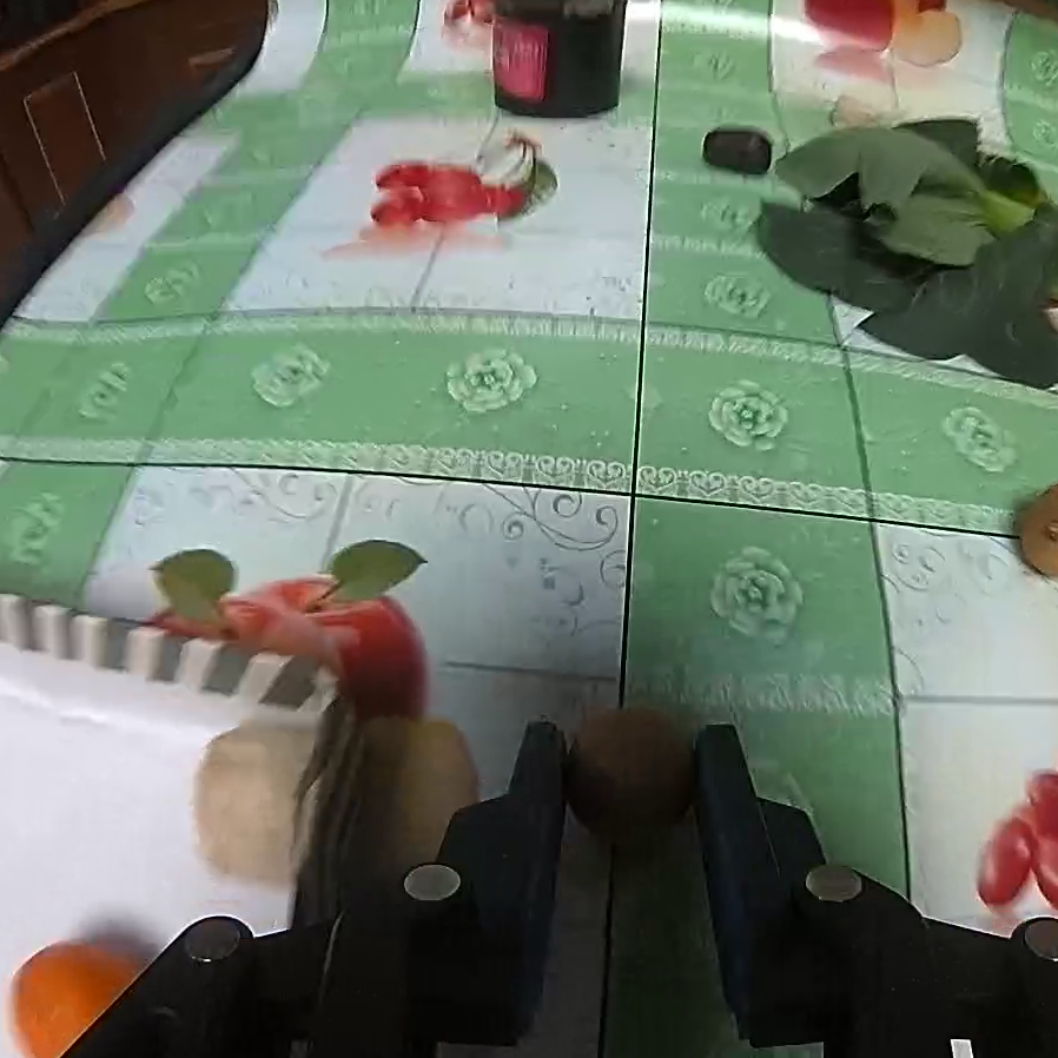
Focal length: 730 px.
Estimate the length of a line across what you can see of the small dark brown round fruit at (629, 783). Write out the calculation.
Physical size ~ 2.4 cm
Endpoints: (629, 708), (629, 846)
Size in the image = 846 - 708 = 138 px
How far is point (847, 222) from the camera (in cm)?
21.7
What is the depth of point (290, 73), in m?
0.30
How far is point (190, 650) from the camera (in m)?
0.10
